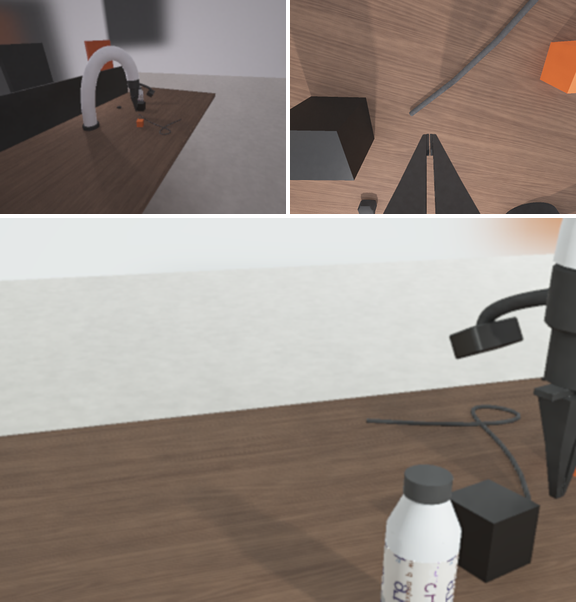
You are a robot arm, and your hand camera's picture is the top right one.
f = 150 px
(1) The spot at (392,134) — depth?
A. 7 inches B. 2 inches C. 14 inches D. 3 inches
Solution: A
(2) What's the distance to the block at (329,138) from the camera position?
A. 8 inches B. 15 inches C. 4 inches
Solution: C
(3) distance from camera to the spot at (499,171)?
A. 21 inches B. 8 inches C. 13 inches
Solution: B
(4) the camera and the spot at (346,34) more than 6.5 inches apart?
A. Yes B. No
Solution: B
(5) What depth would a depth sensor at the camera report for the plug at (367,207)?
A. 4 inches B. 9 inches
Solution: B
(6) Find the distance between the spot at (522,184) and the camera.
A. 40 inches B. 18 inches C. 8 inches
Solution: C
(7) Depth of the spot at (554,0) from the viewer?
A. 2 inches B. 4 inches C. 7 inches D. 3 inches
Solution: B
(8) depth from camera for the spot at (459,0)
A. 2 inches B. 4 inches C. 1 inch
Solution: B
